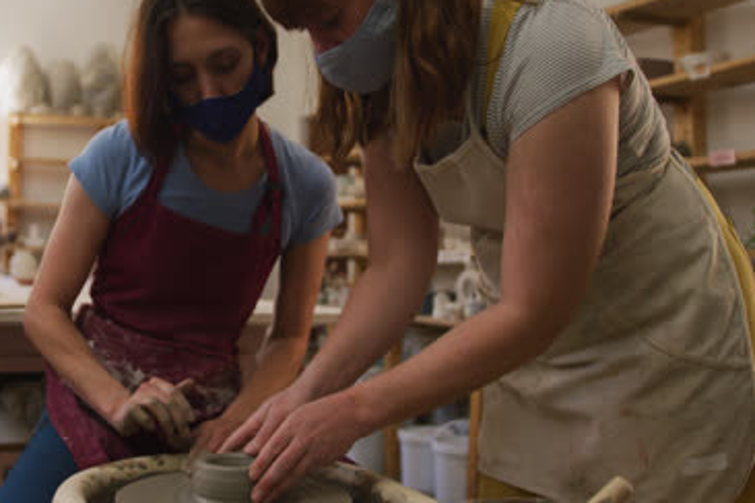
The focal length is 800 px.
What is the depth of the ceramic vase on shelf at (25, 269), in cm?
368.2
